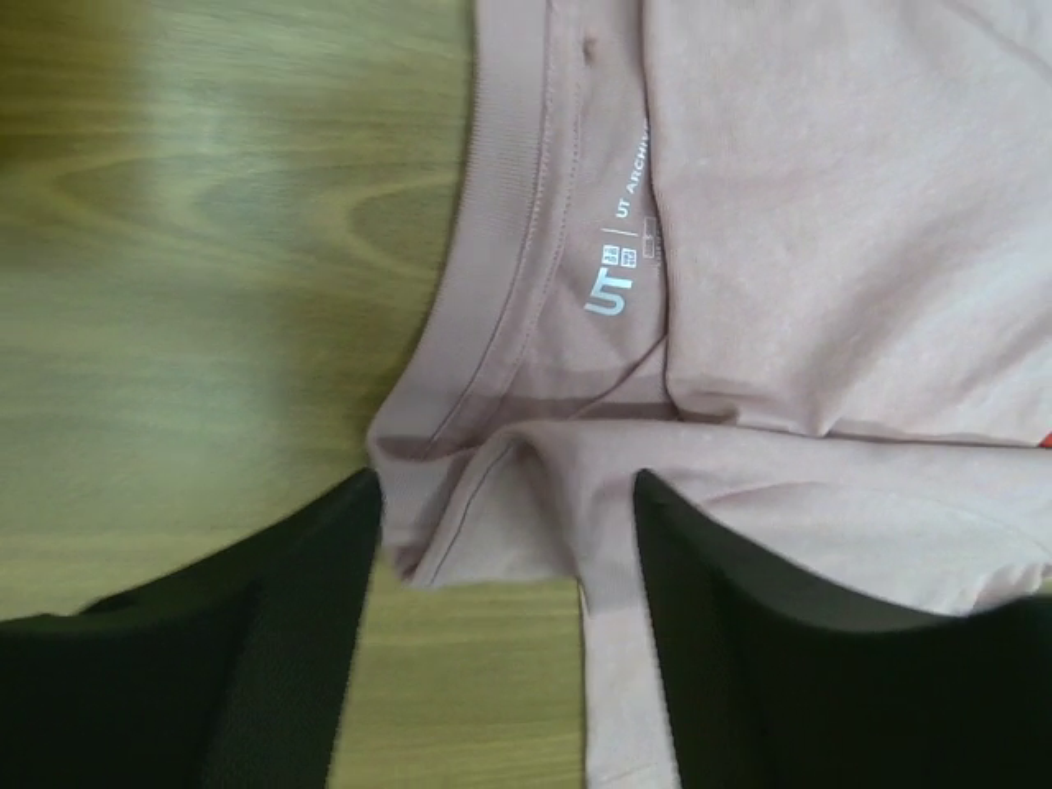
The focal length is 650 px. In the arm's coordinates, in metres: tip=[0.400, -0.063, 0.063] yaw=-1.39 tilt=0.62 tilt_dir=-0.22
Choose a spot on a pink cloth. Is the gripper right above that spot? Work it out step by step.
Pink cloth: pixel (750, 267)
Where the gripper would land: (471, 425)
Gap right in the picture ≈ 0.085 m
Gap up in the picture ≈ 0.043 m
Picture right, in the arm's axes = (cos(yaw), sin(yaw)) = (cos(-1.39), sin(-1.39)) = (0.180, -0.984)
Picture up, in the arm's axes = (-sin(yaw), cos(yaw)) = (0.984, 0.180)
Move = gap right × picture right + gap up × picture up = 0.085 × (0.180, -0.984) + 0.043 × (0.984, 0.180) = (0.058, -0.076) m
Goal = tip + move = (0.400, -0.063) + (0.058, -0.076) = (0.458, -0.139) m
Length of the move = √(0.058² + (-0.076)²) = 0.096 m
Lined up (within 0.02 m)? 0.096 ≥ 0.02, so no
